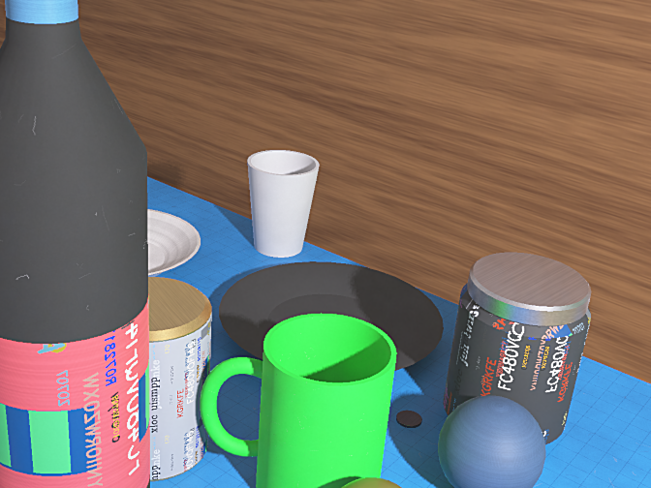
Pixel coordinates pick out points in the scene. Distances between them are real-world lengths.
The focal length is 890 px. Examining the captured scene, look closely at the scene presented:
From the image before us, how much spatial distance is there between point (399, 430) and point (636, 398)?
196mm

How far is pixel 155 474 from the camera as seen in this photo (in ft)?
1.813

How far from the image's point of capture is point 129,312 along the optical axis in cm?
43.1

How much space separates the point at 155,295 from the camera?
1.800 ft

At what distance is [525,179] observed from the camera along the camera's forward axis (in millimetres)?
1043

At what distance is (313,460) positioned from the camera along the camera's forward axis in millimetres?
512

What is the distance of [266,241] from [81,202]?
1.512 ft

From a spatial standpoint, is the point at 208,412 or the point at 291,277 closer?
the point at 208,412

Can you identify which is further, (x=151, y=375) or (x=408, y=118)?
(x=408, y=118)

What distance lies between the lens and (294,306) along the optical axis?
0.762 meters

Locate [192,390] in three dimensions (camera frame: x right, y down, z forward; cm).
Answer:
(-8.1, 8.9, 54.1)

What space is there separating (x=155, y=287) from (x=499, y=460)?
0.234 metres

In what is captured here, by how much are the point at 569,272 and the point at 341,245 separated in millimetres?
655

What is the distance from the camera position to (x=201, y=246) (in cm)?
86.0

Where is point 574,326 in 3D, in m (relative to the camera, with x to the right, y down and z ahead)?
(0.162, 0.054, 0.580)

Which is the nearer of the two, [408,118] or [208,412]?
[208,412]

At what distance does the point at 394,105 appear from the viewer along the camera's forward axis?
3.687 feet
